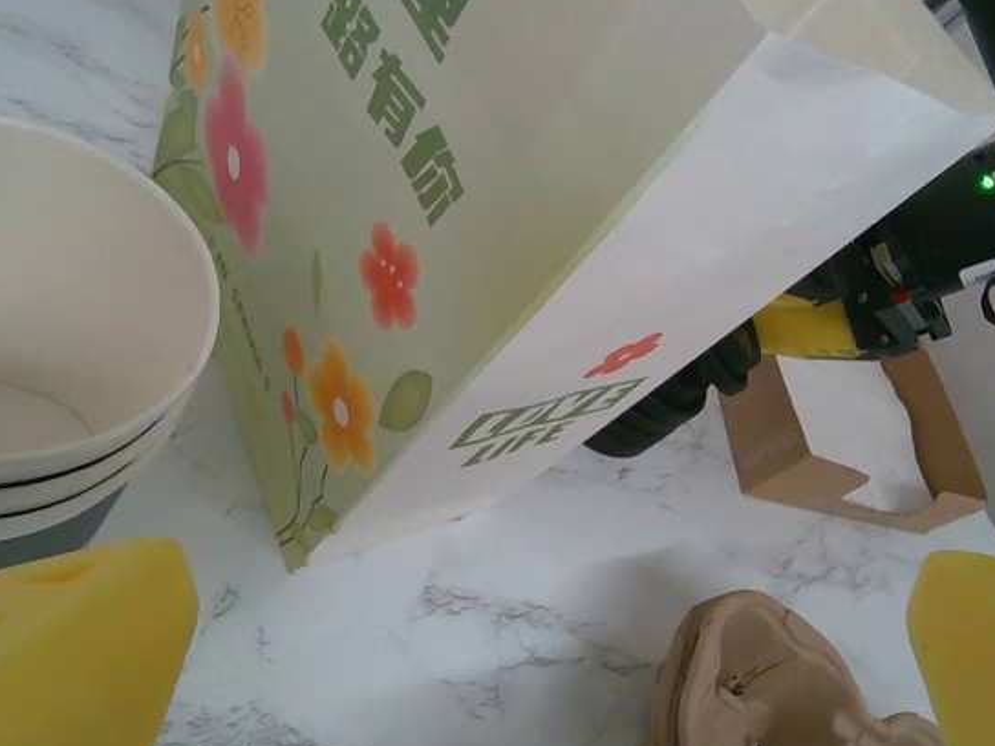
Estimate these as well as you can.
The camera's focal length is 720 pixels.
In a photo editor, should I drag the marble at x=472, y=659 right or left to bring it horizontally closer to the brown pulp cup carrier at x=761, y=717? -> right
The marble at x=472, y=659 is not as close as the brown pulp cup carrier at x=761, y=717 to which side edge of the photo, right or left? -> right
